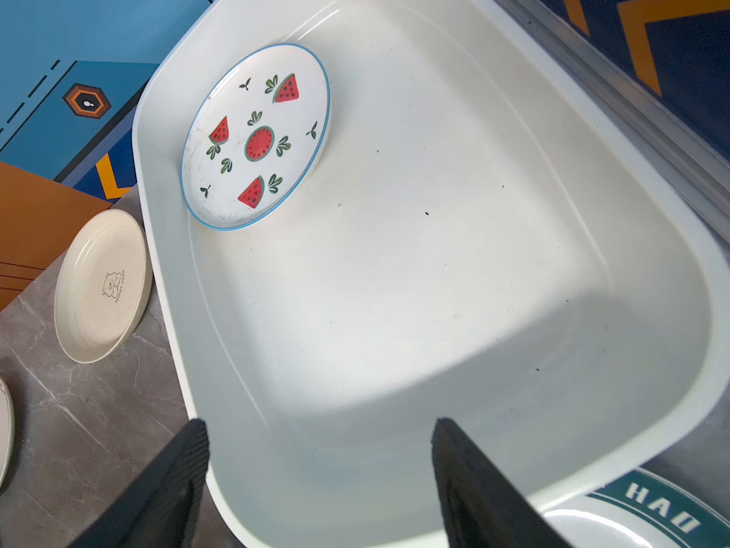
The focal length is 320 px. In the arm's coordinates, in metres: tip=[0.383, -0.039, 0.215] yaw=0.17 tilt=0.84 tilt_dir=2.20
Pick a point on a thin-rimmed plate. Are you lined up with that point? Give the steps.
Thin-rimmed plate: pixel (257, 133)
Going straight down, the gripper lands at: (422, 375)
Gap right in the image ≈ -0.152 m
Gap up in the image ≈ 0.236 m
Image right, in the arm's axes = (cos(yaw), sin(yaw)) = (cos(0.17), sin(0.17)) = (0.986, 0.169)
Image up, in the arm's axes = (-sin(yaw), cos(yaw)) = (-0.169, 0.986)
Move = gap right · image right + gap up · image up = -0.152 · (0.986, 0.169) + 0.236 · (-0.169, 0.986) = (-0.190, 0.207) m
Goal = tip + move = (0.383, -0.039) + (-0.190, 0.207) = (0.193, 0.168) m
Distance to move = √((-0.190)² + 0.207²) = 0.281 m
Lined up (within 0.02 m)? 0.281 ≥ 0.02, so no
